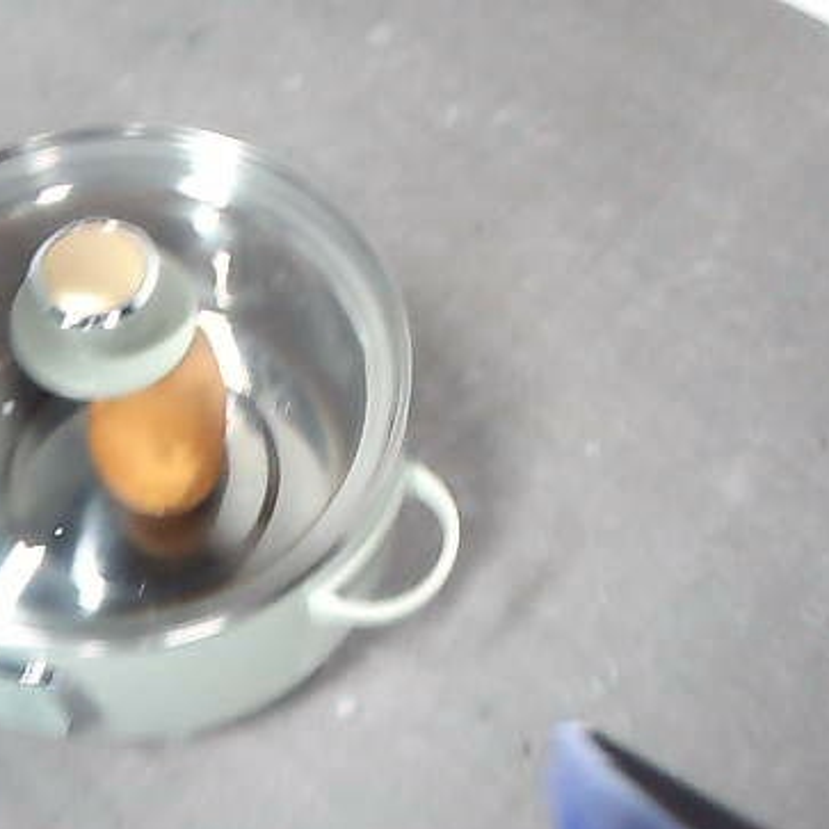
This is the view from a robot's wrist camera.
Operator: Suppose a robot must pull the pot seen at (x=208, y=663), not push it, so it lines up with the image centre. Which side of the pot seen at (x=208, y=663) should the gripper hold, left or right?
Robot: right
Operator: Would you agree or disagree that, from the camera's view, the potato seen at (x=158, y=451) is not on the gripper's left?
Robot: disagree
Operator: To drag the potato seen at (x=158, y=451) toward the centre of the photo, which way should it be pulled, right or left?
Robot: right
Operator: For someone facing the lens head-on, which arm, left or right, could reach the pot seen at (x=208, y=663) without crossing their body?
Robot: right
